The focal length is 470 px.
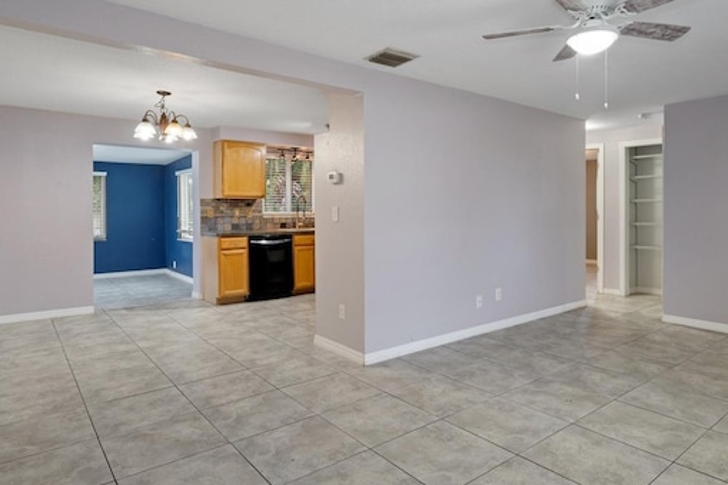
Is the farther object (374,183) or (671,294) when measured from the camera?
(671,294)

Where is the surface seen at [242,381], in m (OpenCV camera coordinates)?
(-0.89, 1.02, 3.57)

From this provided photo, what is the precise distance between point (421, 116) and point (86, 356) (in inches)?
142

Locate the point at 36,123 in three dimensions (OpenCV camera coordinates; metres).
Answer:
(-3.75, -1.38, 5.60)

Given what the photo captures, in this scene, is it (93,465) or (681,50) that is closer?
(93,465)

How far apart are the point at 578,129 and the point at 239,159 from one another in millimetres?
4610

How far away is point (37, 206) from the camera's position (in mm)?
5655

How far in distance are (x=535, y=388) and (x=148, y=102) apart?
15.5ft

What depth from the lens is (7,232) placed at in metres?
5.49

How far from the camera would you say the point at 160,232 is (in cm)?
1032

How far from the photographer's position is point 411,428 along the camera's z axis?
2.72 m

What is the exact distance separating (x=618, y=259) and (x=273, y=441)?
586cm

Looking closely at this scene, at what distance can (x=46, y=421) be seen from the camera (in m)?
3.00

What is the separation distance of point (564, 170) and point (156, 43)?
14.9 feet

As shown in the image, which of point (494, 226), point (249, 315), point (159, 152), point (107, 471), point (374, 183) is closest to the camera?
point (107, 471)

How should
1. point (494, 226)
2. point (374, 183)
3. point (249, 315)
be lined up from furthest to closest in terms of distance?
point (249, 315) > point (494, 226) > point (374, 183)

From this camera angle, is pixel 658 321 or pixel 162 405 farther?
pixel 658 321

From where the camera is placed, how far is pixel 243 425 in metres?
2.84

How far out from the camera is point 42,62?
381cm

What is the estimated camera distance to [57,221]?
578cm

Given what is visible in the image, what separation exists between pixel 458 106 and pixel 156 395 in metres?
3.45

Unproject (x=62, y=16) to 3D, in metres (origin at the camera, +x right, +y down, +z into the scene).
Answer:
(-1.59, -1.20, 2.54)

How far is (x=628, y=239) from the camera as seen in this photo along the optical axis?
6.59 meters
